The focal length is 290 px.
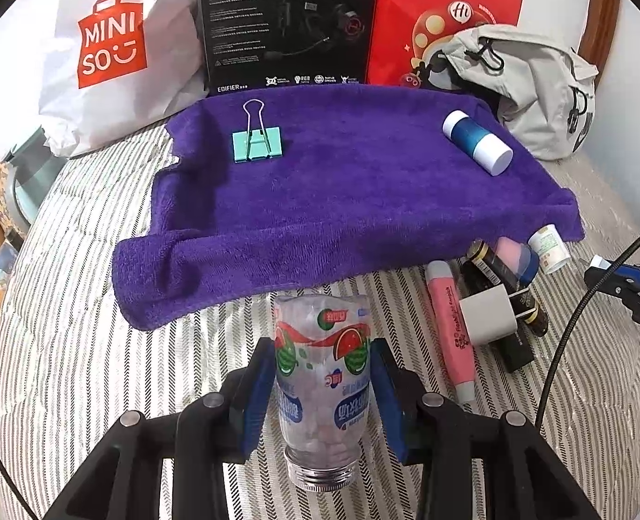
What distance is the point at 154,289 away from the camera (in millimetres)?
132

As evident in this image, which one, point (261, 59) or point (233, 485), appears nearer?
point (233, 485)

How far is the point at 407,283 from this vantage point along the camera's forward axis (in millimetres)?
173

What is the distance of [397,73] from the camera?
31.4cm

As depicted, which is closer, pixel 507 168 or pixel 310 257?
pixel 310 257

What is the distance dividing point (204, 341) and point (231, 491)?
0.275ft

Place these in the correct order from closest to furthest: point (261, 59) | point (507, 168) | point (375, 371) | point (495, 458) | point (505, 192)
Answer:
point (495, 458) → point (375, 371) → point (505, 192) → point (507, 168) → point (261, 59)

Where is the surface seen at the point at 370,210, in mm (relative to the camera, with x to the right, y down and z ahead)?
(36, -36, 202)

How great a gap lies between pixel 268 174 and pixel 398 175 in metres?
0.108

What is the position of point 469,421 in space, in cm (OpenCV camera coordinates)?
(4.3, 4.6, 6.4)

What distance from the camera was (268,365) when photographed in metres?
0.098

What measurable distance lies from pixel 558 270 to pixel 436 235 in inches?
5.48

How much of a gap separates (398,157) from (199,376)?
23.5cm

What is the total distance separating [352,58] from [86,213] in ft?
1.184

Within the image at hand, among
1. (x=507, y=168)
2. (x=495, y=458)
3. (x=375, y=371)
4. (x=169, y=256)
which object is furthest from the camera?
(x=507, y=168)

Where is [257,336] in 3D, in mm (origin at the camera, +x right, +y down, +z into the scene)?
(-34, 41, 150)

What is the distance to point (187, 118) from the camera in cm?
22.6

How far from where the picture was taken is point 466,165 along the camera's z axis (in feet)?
0.813

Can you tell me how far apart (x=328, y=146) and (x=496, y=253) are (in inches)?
6.68

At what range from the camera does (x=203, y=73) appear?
0.959ft

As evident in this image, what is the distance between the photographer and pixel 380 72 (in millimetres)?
320

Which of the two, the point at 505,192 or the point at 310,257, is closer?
the point at 310,257

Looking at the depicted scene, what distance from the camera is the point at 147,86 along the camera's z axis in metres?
0.234
